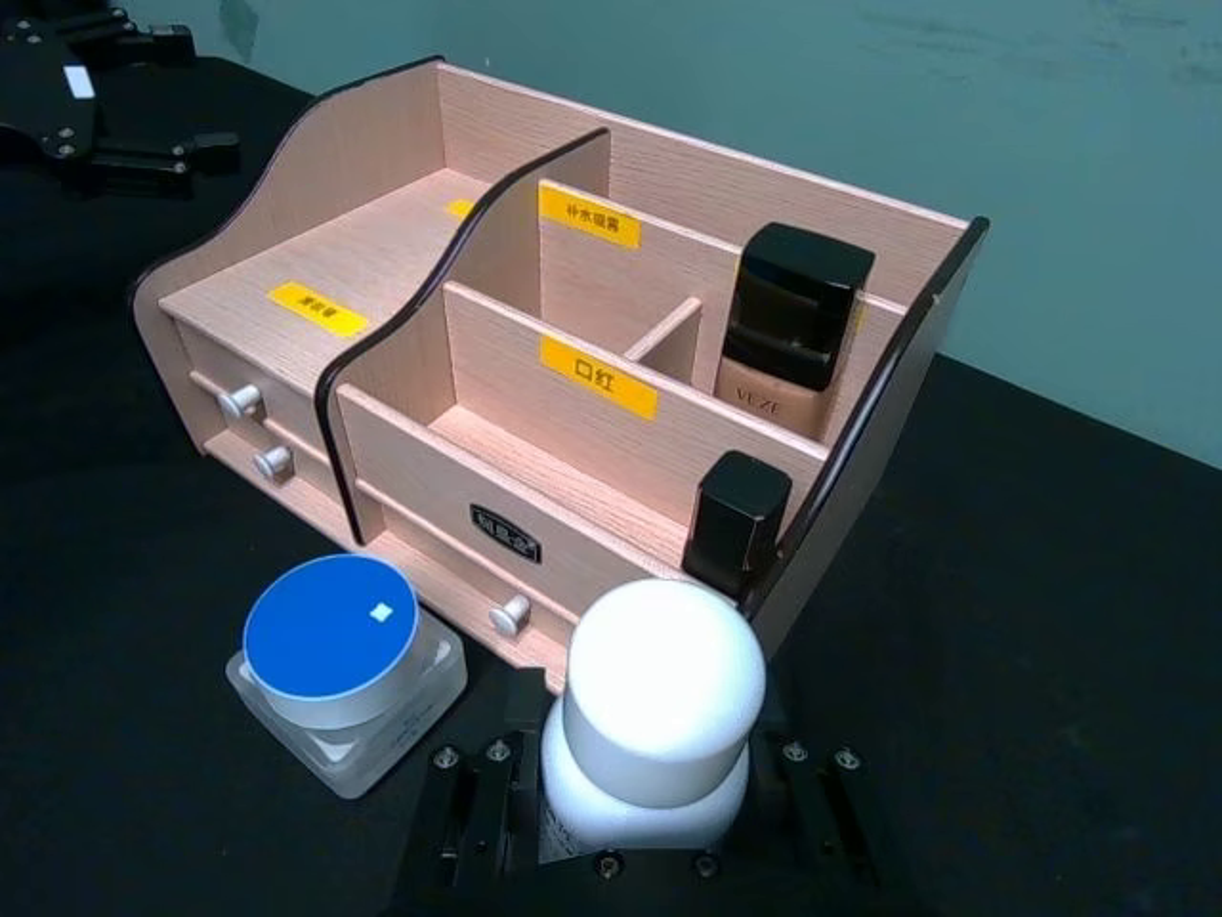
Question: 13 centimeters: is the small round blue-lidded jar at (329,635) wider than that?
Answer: no

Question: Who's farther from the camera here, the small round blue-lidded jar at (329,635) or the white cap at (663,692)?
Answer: small round blue-lidded jar

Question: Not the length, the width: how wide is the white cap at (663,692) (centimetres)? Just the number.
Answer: 3.2

